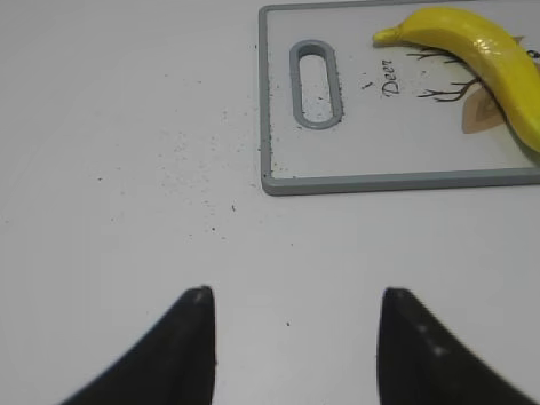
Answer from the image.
- Which side would I find the board at 434,158 on relative to my fingers, left or right?
- Right.
- Tell me how far into the scene the board at 434,158 sits, measured from the camera. Roughly is fine.
- 41 cm.
